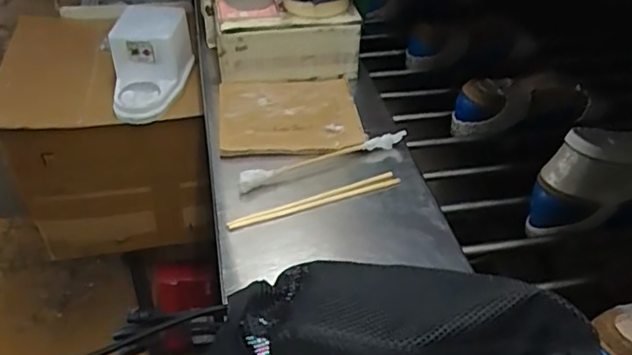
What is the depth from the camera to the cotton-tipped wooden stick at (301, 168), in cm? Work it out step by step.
Opposite edges: (238, 183), (406, 132)
Actual size parallel to the image plane: about 20.1 cm
Size in the image = sqrt((406 - 238)^2 + (183 - 132)^2) = 176 px
Focal length: about 570 px
Depth = focal length * actual size / size in the image = 570 * 20.1 / 176 = 65.1 cm
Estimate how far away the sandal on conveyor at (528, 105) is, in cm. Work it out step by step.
Opposite edges: (452, 111), (587, 98)
Actual size parallel to the image plane: about 18.8 cm
Size in the image = sqrt((587 - 452)^2 + (111 - 98)^2) = 136 px
Depth = focal length * actual size / size in the image = 570 * 18.8 / 136 = 78.8 cm
